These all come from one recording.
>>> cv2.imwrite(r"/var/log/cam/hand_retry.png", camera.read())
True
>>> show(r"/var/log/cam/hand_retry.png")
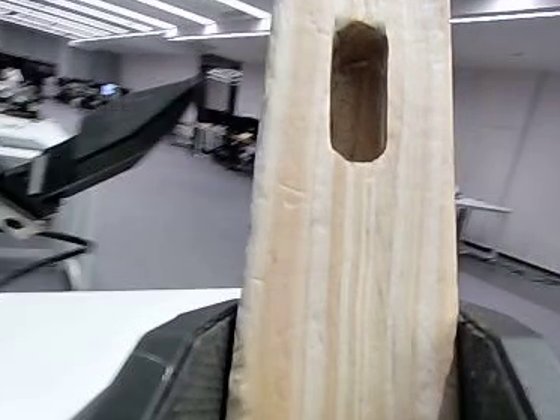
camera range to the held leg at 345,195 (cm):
8.4
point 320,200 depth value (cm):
8.4
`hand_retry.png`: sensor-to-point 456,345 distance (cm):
7.5
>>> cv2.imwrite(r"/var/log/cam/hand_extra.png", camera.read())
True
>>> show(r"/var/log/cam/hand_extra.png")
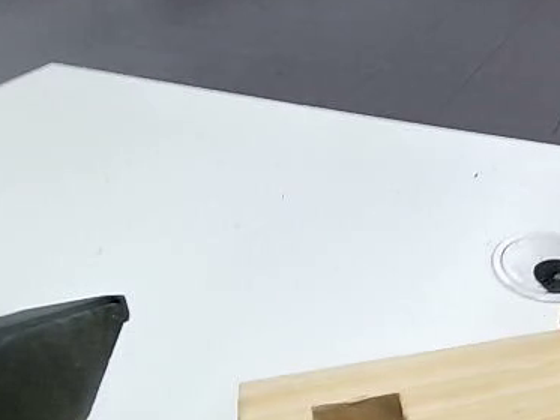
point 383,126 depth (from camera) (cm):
39.9
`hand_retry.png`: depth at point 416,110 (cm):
9.1
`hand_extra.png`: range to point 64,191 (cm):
41.5
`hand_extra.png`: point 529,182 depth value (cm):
30.2
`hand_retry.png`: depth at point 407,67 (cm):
9.3
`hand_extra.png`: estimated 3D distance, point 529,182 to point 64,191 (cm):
36.5
